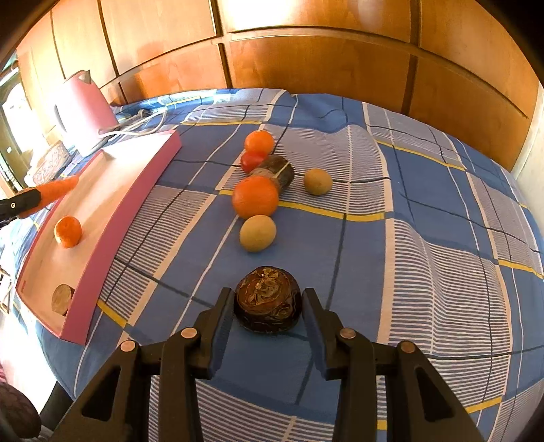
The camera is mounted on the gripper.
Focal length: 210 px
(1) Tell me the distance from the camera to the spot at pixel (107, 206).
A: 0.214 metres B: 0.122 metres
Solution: A
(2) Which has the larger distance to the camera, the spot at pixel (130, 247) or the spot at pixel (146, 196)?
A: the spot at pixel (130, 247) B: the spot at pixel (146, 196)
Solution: B
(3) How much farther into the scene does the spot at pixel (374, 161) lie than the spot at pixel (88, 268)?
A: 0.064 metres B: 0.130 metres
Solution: A
